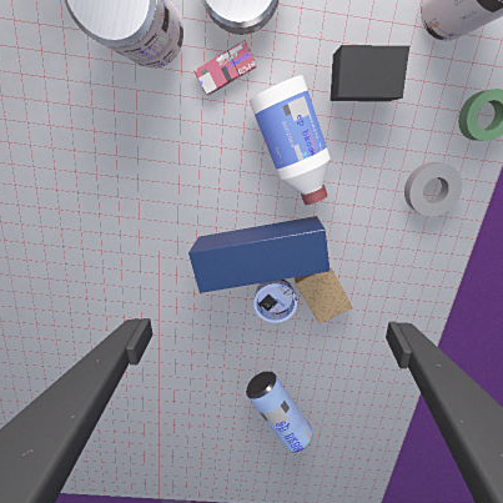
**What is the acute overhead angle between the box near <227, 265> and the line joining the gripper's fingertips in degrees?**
11

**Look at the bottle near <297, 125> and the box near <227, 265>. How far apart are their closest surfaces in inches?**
1.0

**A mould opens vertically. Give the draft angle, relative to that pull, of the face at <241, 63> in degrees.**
89

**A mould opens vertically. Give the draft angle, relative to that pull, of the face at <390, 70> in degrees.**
90

